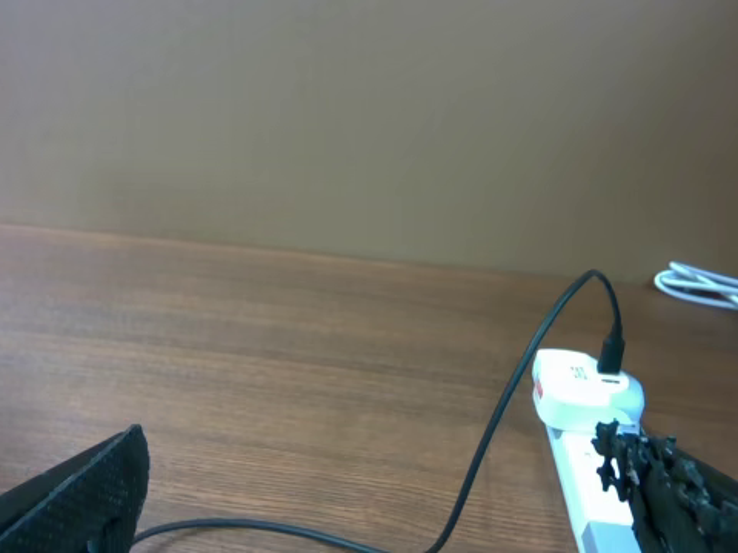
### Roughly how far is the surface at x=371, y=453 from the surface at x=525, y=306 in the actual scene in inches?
11.1

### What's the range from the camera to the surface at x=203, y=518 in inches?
11.4

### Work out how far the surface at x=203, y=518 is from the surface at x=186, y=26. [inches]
19.5

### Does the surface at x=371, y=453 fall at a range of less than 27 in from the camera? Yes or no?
yes

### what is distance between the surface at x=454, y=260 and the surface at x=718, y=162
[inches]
12.6

